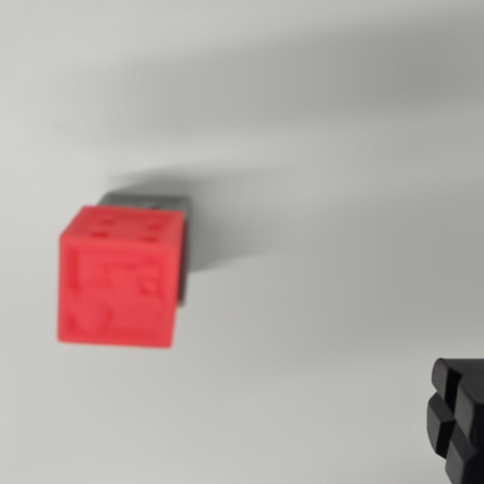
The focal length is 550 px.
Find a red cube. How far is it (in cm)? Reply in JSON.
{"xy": [121, 252], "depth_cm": 25.1}
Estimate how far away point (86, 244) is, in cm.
24.9
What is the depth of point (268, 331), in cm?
37.7
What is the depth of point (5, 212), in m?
0.354
